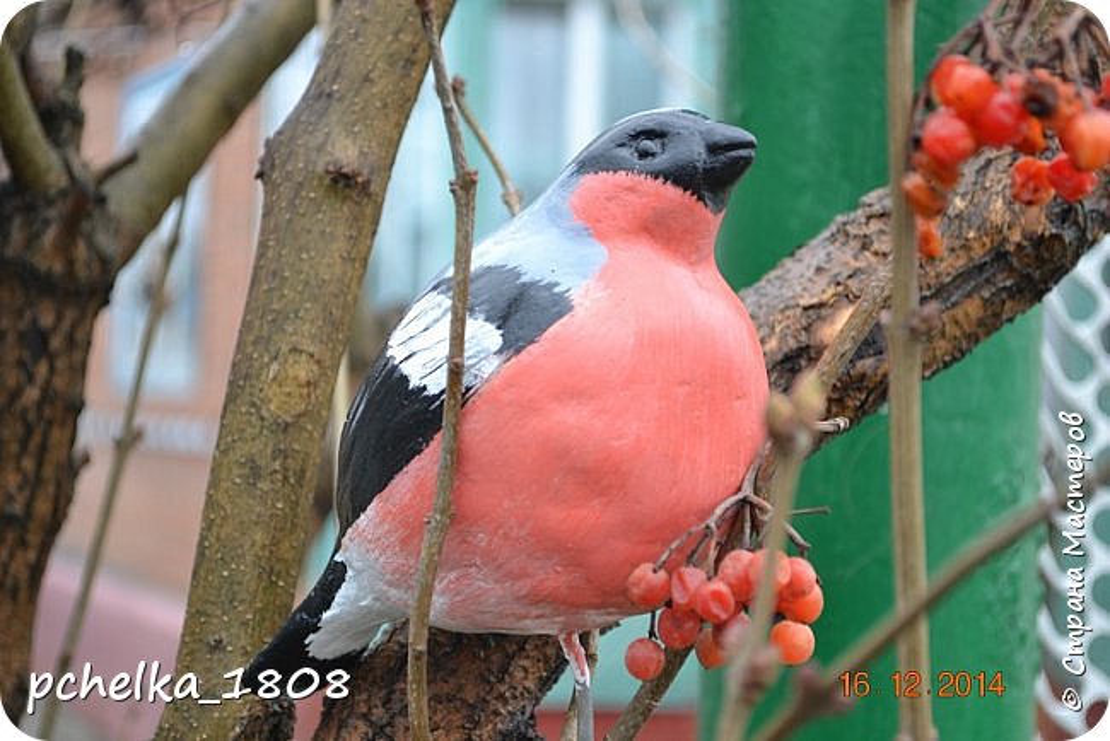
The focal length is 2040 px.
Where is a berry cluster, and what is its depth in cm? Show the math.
Location: (1006, 127)
Opposite edges: (912, 161), (1109, 111)
Apparent size = sqrt((1109 - 912)**2 + (161 - 111)**2) = 203 px
Real size ~ 3.2 cm
Distance from the camera = focal length * real size / apparent size = 2040 * 3.2 / 203 = 32.2 cm
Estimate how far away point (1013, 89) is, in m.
0.322
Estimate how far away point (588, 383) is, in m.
0.394
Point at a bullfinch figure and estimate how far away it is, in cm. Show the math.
Location: (554, 407)
Opposite edges: (328, 668), (748, 135)
Apparent size = sqrt((748 - 328)**2 + (668 - 135)**2) = 679 px
Real size ~ 13.5 cm
Distance from the camera = focal length * real size / apparent size = 2040 * 13.5 / 679 = 40.6 cm
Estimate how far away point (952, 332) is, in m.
0.544
